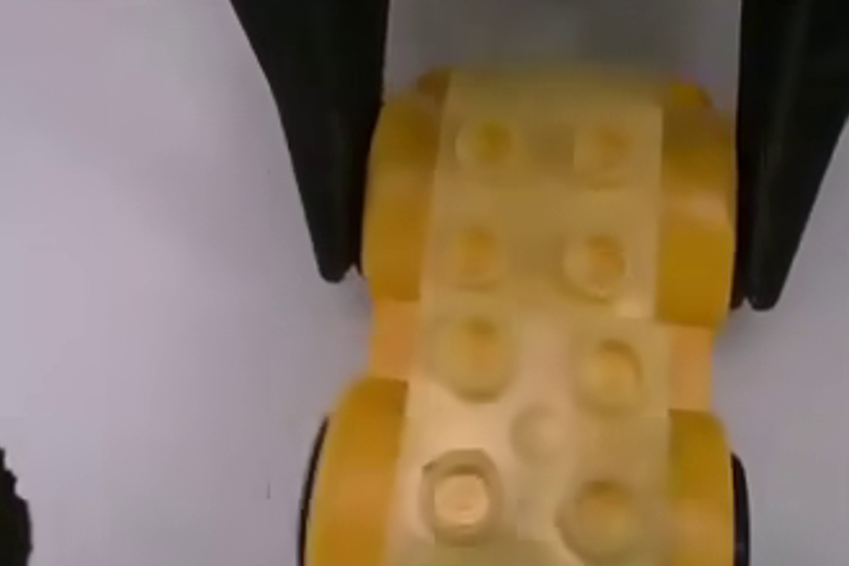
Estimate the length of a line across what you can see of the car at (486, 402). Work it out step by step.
Real size ≈ 5.1 cm
Edge pixels: (338, 402), (708, 402)
Size in pixels = 708 - 338 = 370 px
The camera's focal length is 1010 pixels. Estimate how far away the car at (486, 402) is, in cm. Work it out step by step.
Distance from the camera = focal length × real size / size in pixels = 1010 × 5.1 / 370 = 13.9 cm
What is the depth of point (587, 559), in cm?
11.9
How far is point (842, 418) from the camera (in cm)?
16.1
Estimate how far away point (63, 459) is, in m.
0.169
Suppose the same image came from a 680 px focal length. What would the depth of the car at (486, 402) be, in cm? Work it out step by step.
Distance from the camera = focal length × real size / size in pixels = 680 × 5.1 / 370 = 9.4 cm
